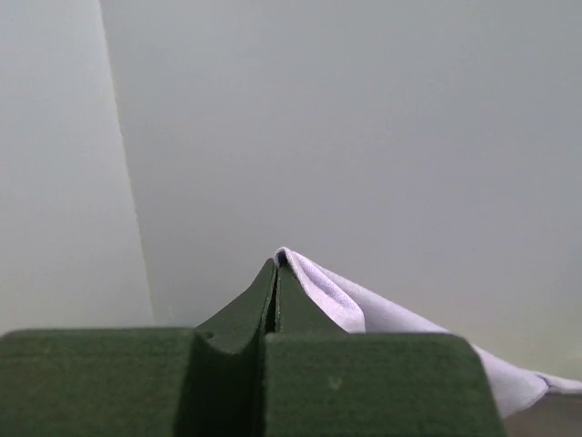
Find the depth of the surface at (189, 80).
55.8 centimeters.
Find the depth of the surface at (294, 243).
68.6 centimeters.
Find the depth of the surface at (428, 198).
62.5 centimeters.
Find the depth of the surface at (288, 299).
9.8 centimeters.
Find the depth of the surface at (78, 28).
49.9 centimeters.
Find the depth of the surface at (237, 384).
5.2 centimeters.
